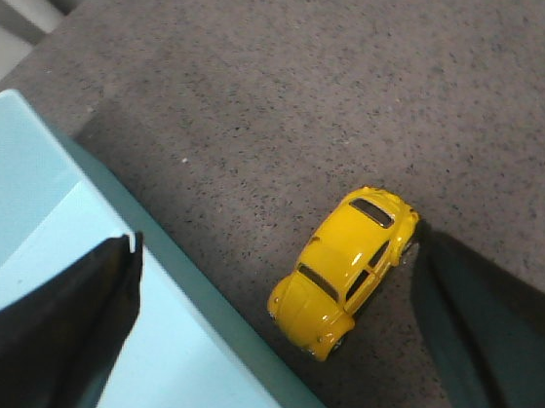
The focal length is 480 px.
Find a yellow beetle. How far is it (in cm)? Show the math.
Position in the image: (364, 238)
Edges: (290, 340), (394, 195)
Apparent span = √((394 - 290)² + (340 - 195)²) = 178 px
Actual span ≈ 10.3 cm
Distance from the camera = focal length · actual span / apparent span = 480 · 10.3 / 178 = 27.8 cm
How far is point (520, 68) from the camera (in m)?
0.31
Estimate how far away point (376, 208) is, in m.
0.27
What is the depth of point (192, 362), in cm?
30.2
